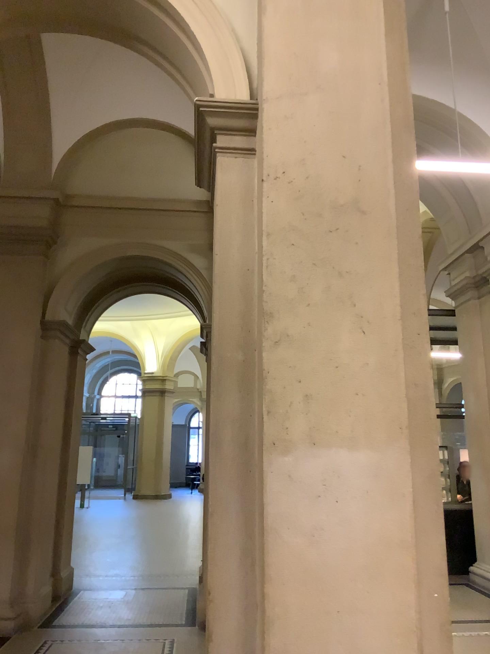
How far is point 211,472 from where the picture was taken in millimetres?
2051

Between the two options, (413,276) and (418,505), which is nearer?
(418,505)

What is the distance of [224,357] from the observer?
2.16 metres

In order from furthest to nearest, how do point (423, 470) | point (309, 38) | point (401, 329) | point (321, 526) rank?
point (309, 38)
point (401, 329)
point (423, 470)
point (321, 526)

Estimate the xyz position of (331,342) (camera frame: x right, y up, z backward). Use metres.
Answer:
(0.33, -0.08, -2.03)

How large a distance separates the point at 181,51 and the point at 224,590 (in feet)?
8.29

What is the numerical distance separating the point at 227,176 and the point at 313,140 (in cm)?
40

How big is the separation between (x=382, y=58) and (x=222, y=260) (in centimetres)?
114

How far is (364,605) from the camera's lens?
182 centimetres

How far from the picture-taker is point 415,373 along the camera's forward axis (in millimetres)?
2121

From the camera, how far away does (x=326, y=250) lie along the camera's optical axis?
2.11m

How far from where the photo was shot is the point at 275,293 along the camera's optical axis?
6.76 ft

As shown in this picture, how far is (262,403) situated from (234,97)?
1.38m

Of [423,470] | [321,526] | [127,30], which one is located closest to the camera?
[321,526]

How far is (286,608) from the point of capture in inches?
71.1

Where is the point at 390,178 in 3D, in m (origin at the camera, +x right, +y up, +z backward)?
(0.61, 0.59, -2.27)

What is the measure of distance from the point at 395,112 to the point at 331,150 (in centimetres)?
38

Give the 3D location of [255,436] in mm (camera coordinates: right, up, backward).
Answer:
(44, -454, -2111)

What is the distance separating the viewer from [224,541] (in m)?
2.00

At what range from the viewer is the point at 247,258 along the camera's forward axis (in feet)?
7.52

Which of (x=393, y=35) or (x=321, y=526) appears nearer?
(x=321, y=526)

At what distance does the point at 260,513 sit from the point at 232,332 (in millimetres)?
700
